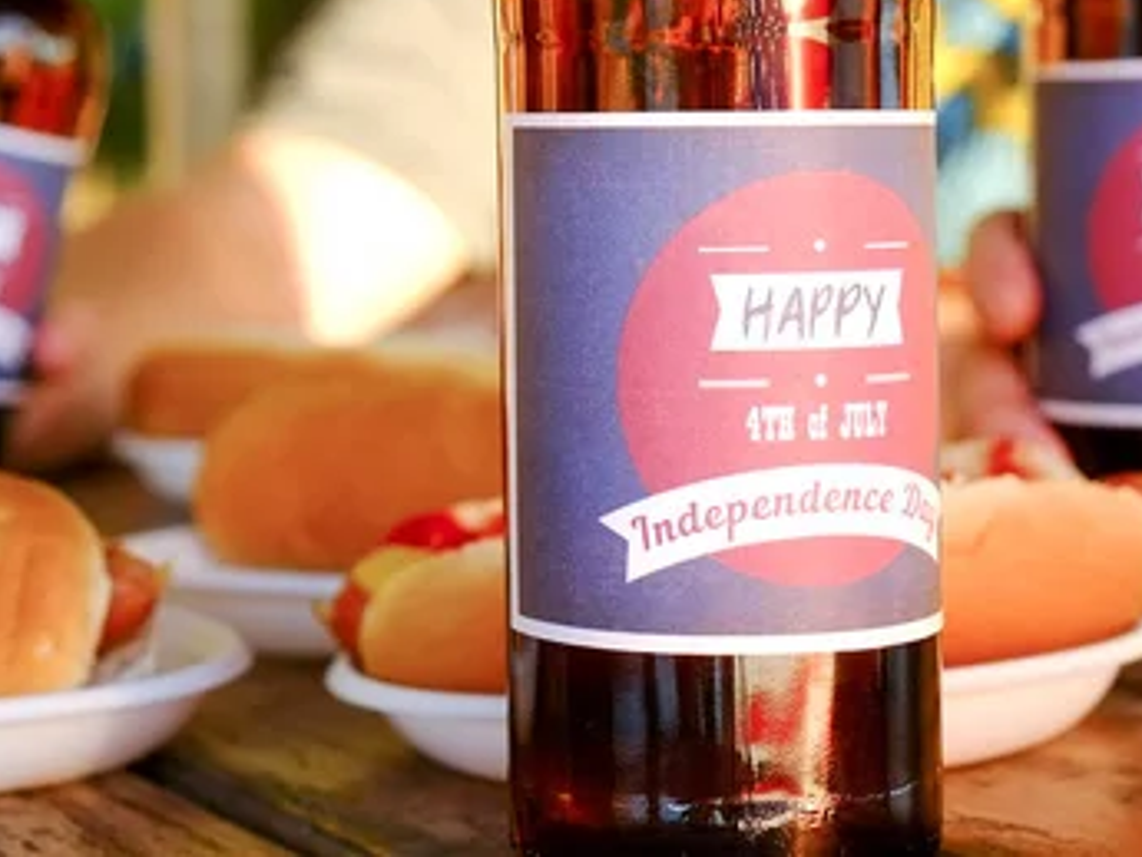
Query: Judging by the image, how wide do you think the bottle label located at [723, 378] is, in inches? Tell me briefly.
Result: Around 3.3 inches across.
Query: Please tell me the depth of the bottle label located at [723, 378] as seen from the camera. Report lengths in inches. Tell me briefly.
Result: Maybe 24.1 inches.
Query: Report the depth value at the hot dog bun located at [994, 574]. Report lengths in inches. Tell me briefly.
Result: Looks like 28.3 inches.
